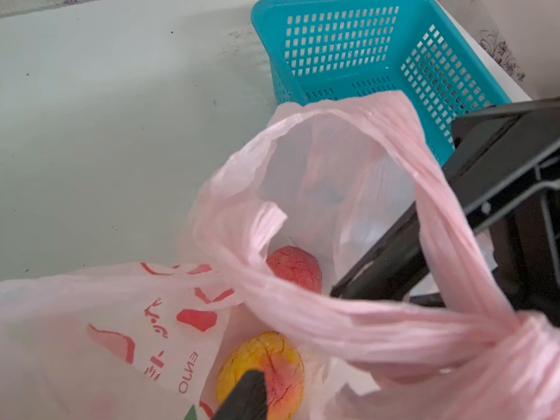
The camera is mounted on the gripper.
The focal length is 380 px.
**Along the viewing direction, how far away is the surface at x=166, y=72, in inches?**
18.7 in.

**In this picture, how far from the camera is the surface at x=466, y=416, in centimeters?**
6.8 cm.

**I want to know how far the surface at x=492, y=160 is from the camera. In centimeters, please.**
9.7 cm.

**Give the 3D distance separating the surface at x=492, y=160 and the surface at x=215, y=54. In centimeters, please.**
46.1 cm.

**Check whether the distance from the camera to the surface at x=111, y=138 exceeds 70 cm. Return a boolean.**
False

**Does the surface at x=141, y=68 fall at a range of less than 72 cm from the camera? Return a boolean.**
True

